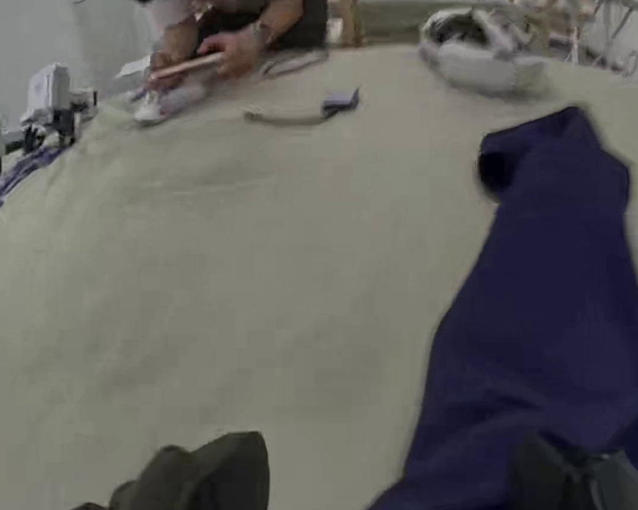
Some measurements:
Q: between pixel <441, 195> and pixel <297, 494> which is further from camera
A: Pixel <441, 195> sits farther back.
Q: Looking at this photo, what's the depth of pixel <274, 85>, in m? Round it.
A: I'd say 0.53 m.
Q: Need the closer of pixel <293, 427> and pixel <482, 1> to the camera.
A: The nearer one is pixel <293, 427>.
Q: Estimate how far from the lens pixel <319, 378> is. Answer in m. Round it.
A: Close to 0.18 m.
Q: Range to pixel <286, 196>, in m? Round it.
A: The depth is 0.30 m.
